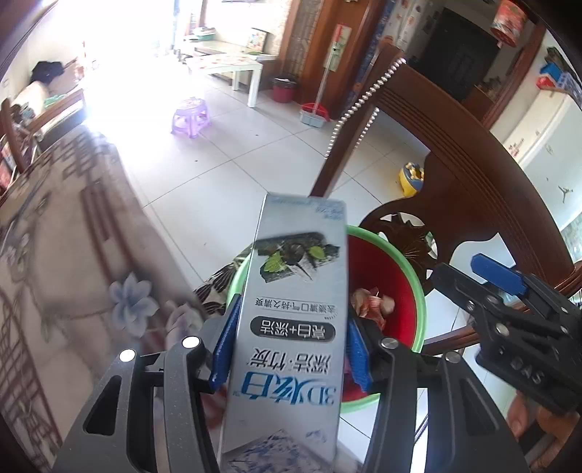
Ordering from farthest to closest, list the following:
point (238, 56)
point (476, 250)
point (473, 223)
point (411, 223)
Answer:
1. point (238, 56)
2. point (476, 250)
3. point (411, 223)
4. point (473, 223)

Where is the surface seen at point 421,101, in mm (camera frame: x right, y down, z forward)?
(165, -183, 204)

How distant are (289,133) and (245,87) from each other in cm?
93.8

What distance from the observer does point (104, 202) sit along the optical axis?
0.215 meters

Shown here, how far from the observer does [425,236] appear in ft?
0.909

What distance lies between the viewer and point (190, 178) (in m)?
1.181

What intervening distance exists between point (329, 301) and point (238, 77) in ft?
8.153

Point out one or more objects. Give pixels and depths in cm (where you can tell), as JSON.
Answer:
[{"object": "bench", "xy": [55, 273]}, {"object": "toothpaste box", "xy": [291, 309], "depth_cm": 8.9}]

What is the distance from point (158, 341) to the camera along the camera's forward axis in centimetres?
16.3

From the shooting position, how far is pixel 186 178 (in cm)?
117.4

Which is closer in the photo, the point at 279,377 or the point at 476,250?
the point at 279,377

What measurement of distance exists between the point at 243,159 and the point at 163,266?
1285 mm

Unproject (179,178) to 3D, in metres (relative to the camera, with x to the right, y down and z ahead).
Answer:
(-0.659, -0.392, 1.163)

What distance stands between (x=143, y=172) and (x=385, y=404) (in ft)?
5.034

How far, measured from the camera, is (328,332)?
0.086 metres

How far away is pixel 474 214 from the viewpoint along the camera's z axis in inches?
8.27

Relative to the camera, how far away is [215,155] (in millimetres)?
1315

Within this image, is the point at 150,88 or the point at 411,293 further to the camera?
the point at 150,88
